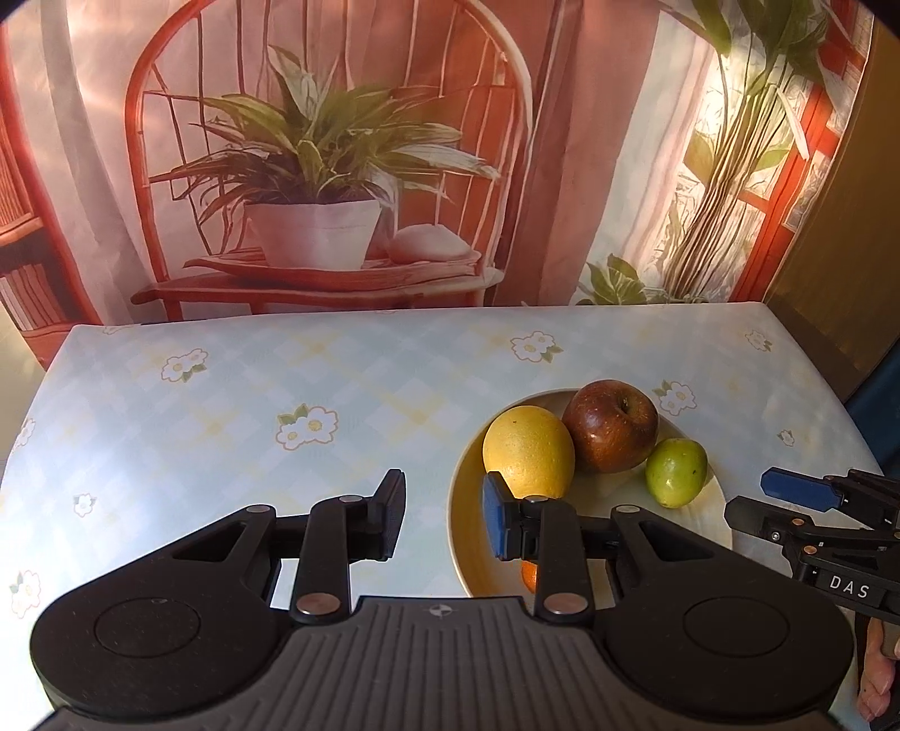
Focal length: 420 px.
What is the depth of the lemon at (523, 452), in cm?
23.5
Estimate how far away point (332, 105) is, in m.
0.289
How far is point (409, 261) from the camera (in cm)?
42.3
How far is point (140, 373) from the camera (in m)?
0.290
